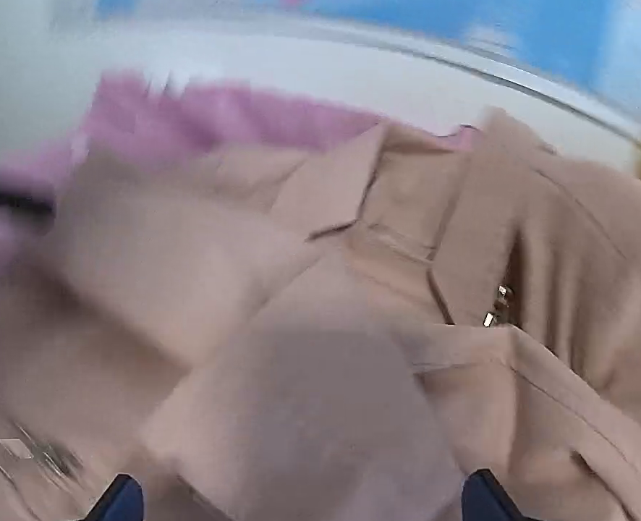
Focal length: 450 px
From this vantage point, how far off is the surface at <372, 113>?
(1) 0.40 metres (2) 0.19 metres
(1)
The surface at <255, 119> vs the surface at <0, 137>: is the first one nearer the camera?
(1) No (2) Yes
(2)
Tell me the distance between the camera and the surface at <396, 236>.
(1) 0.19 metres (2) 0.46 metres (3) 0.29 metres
(3)
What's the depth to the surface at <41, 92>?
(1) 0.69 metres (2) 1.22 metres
(1)
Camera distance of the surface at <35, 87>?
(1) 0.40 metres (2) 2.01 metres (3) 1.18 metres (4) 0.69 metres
(4)
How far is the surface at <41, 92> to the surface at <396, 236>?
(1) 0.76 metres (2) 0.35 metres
(1)
